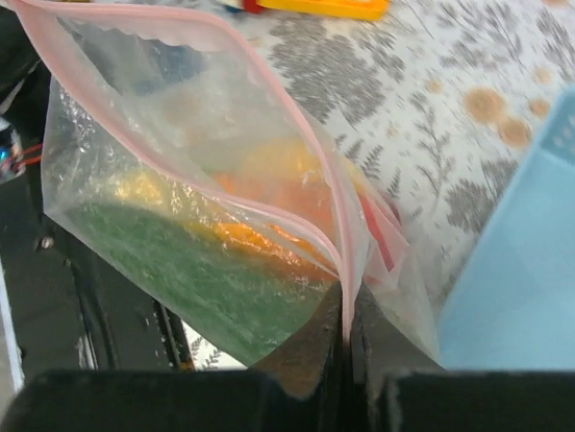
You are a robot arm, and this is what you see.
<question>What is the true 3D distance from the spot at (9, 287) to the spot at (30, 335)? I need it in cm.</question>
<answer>About 5.1 cm.</answer>
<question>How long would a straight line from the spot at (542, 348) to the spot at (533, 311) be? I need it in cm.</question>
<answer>About 3.0 cm.</answer>
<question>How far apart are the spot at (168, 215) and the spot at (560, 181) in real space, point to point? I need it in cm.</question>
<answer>About 35.5 cm.</answer>
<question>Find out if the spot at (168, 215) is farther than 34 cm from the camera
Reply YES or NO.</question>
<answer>NO.</answer>
